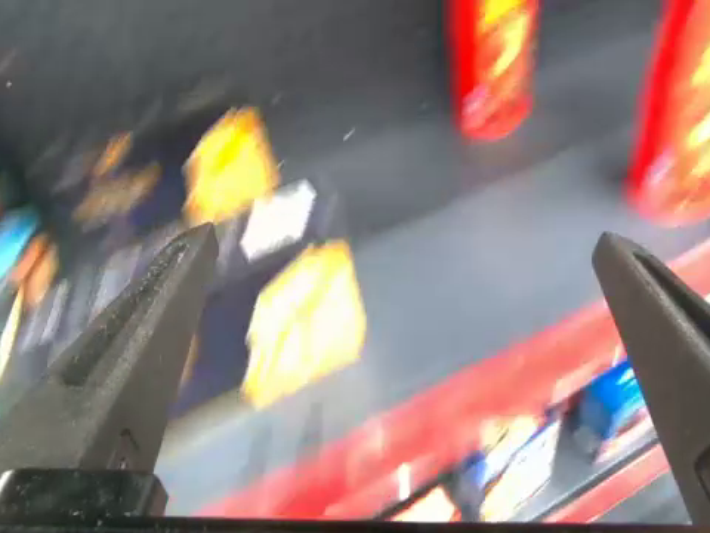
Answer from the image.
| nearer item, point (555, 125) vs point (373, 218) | Point (373, 218). |
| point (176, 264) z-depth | 10.8 centimetres. |
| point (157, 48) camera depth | 40.7 centimetres. |
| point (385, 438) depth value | 27.8 centimetres. |
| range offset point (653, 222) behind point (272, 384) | 6.2 centimetres. |
